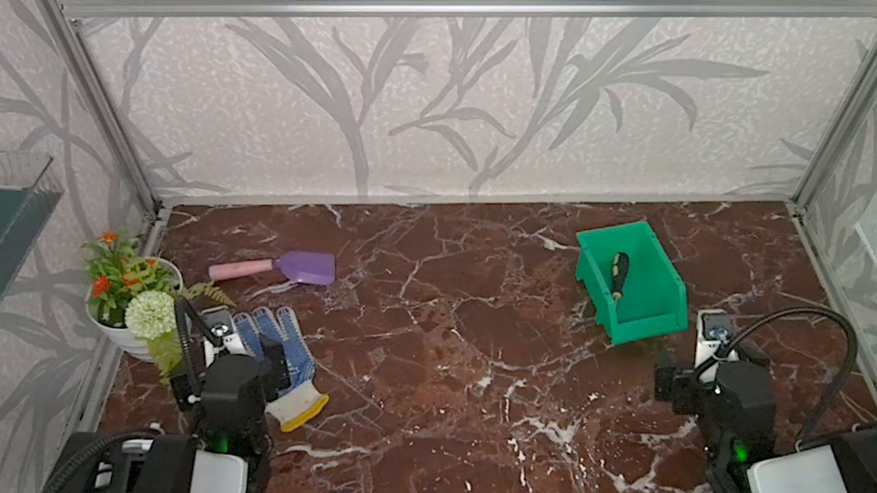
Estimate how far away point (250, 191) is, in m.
1.272
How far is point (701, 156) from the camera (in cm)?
122.0
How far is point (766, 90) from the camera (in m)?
1.117
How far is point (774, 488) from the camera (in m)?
0.668
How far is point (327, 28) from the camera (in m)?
1.016
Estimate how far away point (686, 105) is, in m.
1.139
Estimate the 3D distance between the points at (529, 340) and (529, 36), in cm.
46.1
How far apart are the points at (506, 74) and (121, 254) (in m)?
0.629
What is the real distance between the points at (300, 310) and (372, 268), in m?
0.138
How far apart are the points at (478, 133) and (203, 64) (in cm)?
45.1
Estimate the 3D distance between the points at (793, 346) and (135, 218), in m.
1.134
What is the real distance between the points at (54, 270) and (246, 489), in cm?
52.0
